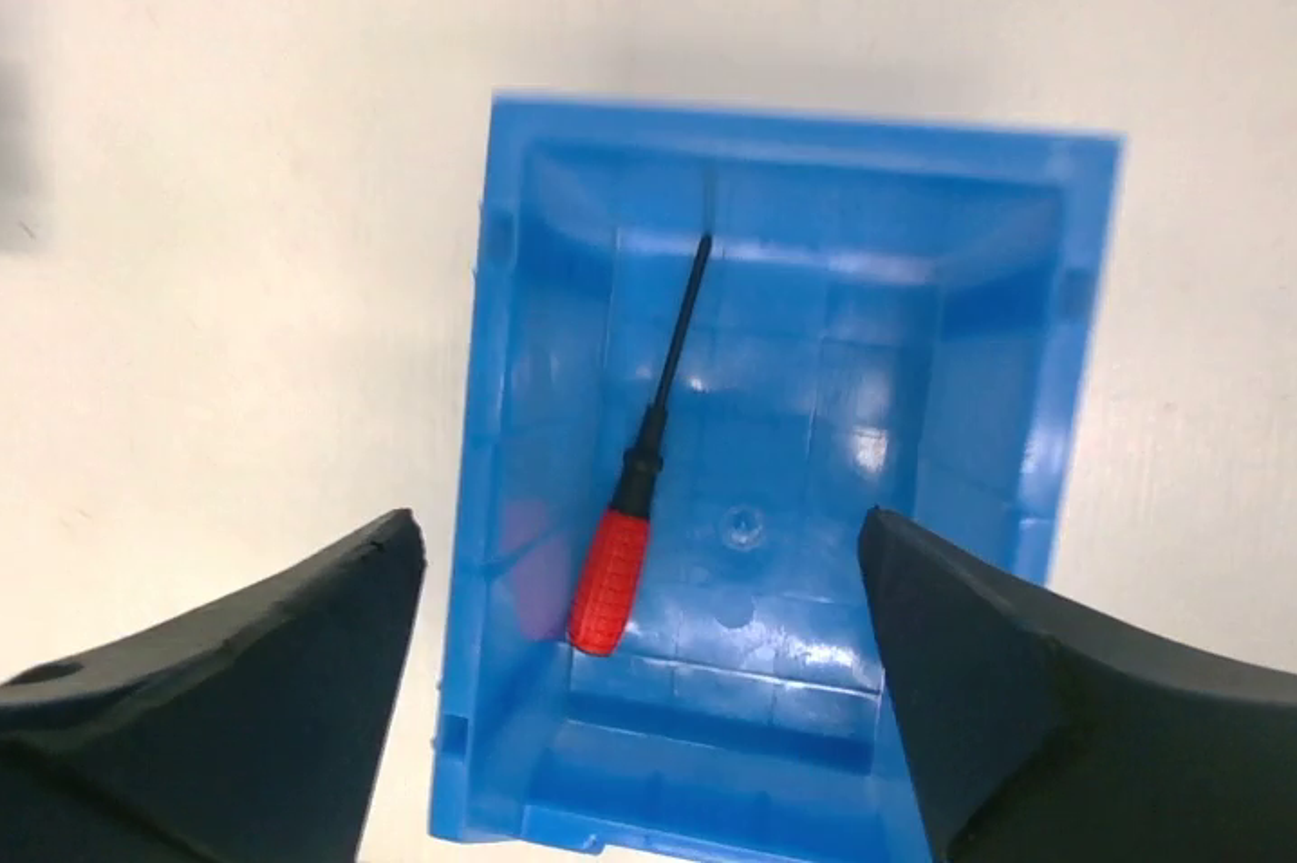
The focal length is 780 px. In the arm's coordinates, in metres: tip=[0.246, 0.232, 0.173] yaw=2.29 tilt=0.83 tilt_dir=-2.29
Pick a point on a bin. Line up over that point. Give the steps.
Bin: at (1084, 356)
Spot straight below the gripper: (709, 457)
Gap right in the image ≈ 0.097 m
Gap up in the image ≈ 0.033 m
Image right, in the arm's axes = (cos(yaw), sin(yaw)) = (cos(2.29), sin(2.29)) = (-0.659, 0.752)
Image up, in the arm's axes = (-sin(yaw), cos(yaw)) = (-0.752, -0.659)
Move = gap right · image right + gap up · image up = 0.097 · (-0.659, 0.752) + 0.033 · (-0.752, -0.659) = (-0.089, 0.051) m
Target = tip + move = (0.246, 0.232) + (-0.089, 0.051) = (0.157, 0.283) m
Length of the move = √((-0.089)² + 0.051²) = 0.103 m
Already lined up (within 0.02 m)? 0.103 ≥ 0.02, so no
